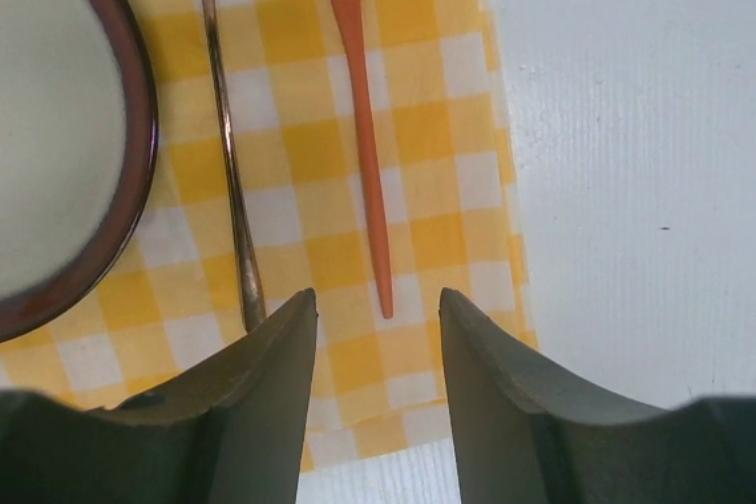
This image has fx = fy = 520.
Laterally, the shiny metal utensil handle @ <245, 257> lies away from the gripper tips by 2.4 inches left.
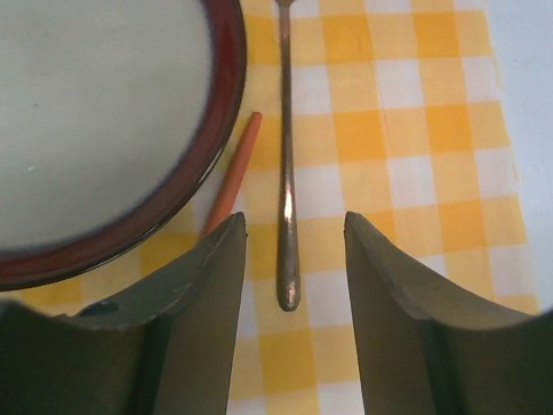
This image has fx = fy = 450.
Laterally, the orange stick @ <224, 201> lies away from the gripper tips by 1.3 inches left.
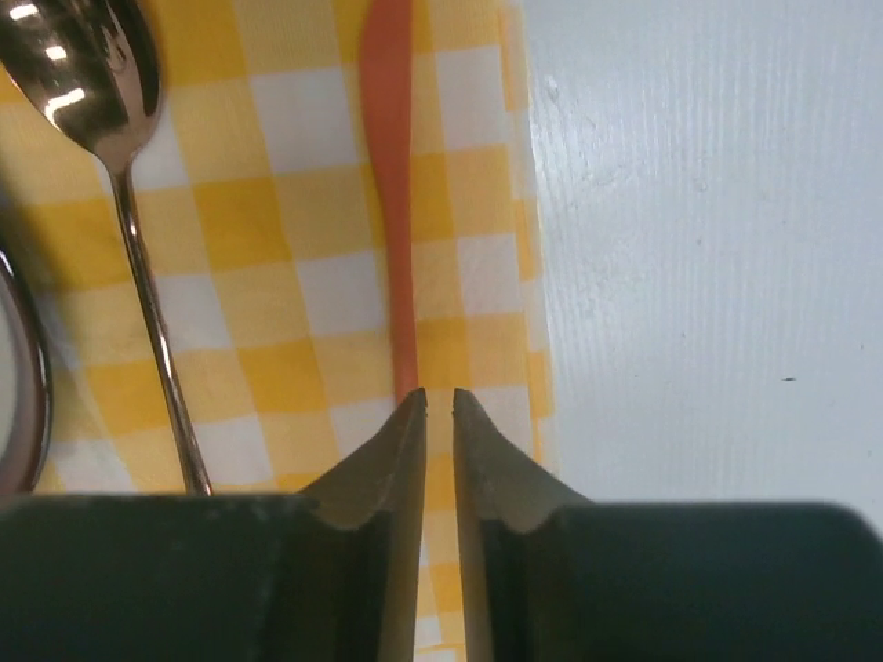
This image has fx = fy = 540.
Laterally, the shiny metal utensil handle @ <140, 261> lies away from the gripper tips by 3.5 inches left.
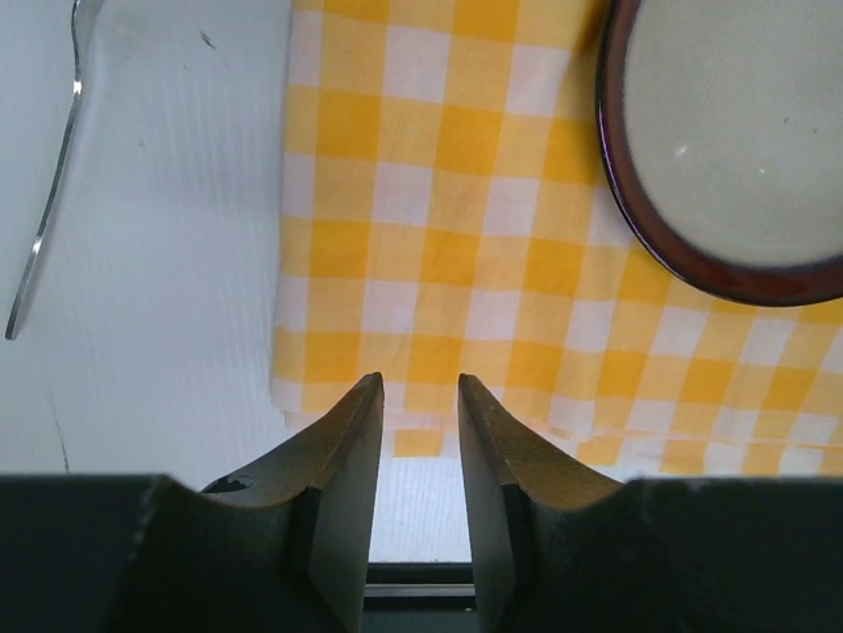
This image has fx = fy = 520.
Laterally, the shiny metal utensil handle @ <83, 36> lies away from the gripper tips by 5.0 inches left.
